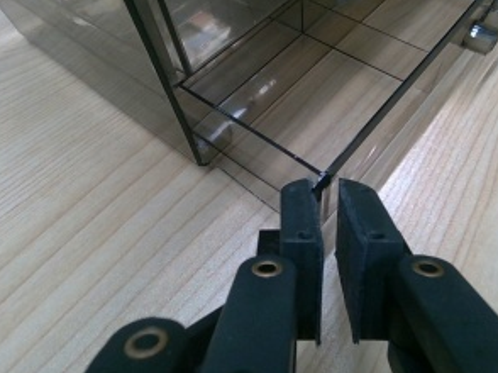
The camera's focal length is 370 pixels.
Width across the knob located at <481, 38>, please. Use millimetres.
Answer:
12mm
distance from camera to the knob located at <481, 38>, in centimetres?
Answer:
15.9cm or so.
